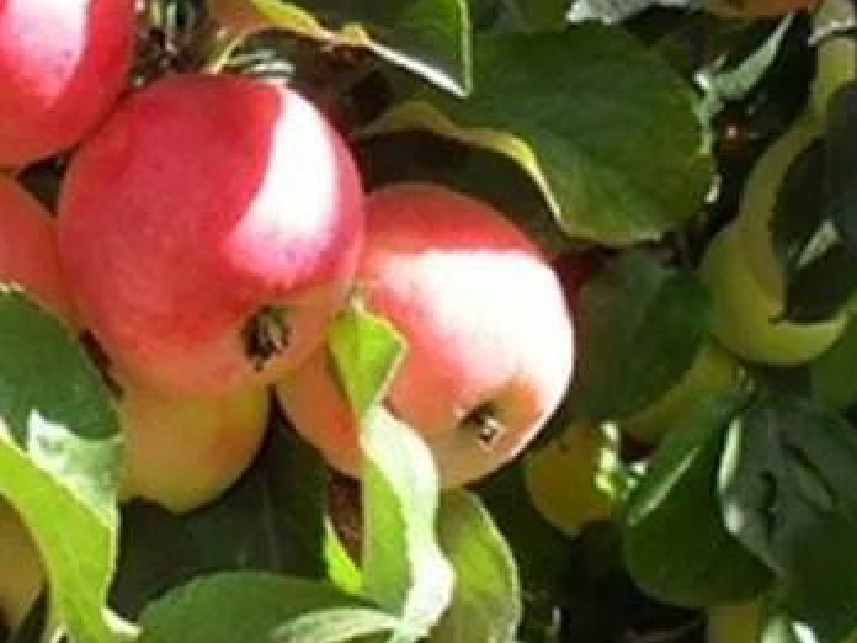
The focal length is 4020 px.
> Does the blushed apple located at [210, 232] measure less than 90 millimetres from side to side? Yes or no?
Yes
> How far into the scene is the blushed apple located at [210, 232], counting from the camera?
61.6 centimetres, roughly.
